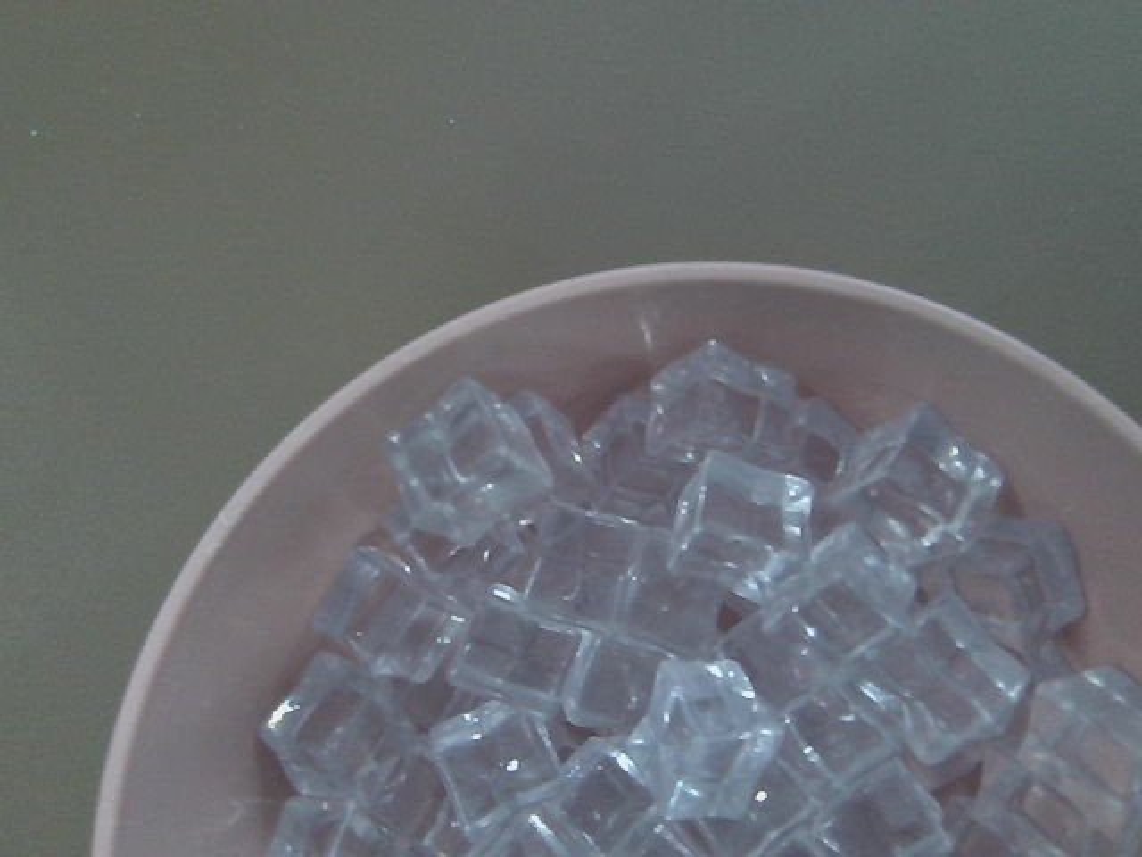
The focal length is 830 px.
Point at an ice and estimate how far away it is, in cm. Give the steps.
Location: (470, 465)
Opposite edges: (404, 500), (525, 425)
Apparent size = √((525 - 404)² + (500 - 425)²) = 142 px
True size ≈ 2.7 cm
Depth = focal length × true size / apparent size = 830 × 2.7 / 142 = 15.8 cm
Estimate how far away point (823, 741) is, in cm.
17.0
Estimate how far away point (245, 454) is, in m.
0.24
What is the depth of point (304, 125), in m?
0.25
